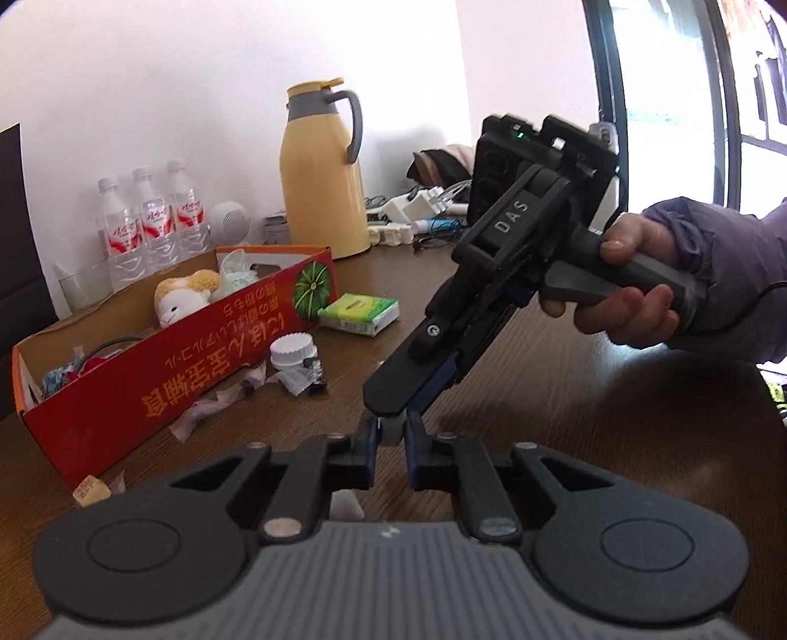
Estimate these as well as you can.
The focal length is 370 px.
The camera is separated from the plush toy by 37 cm.
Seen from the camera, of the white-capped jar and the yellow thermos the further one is the yellow thermos.
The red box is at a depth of 23 cm.
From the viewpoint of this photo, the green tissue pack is 34 cm away.
